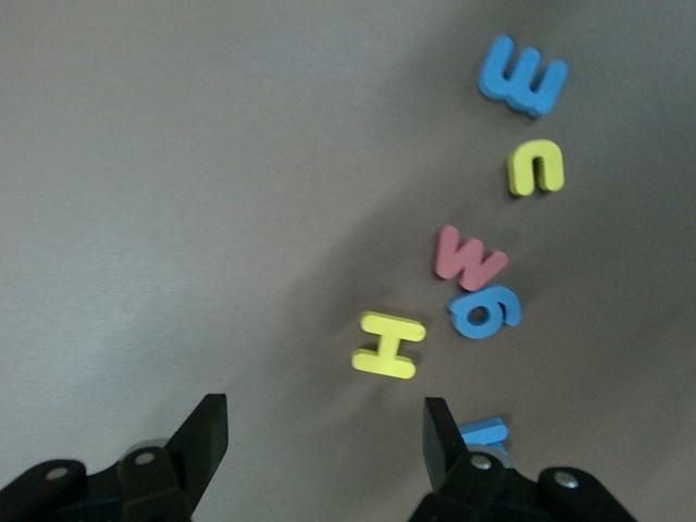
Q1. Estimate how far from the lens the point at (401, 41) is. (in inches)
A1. 7 inches

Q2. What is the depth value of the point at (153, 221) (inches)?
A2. 8 inches

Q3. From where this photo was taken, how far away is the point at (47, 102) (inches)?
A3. 7 inches

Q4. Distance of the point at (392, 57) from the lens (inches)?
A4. 8 inches

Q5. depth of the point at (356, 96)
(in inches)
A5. 8 inches

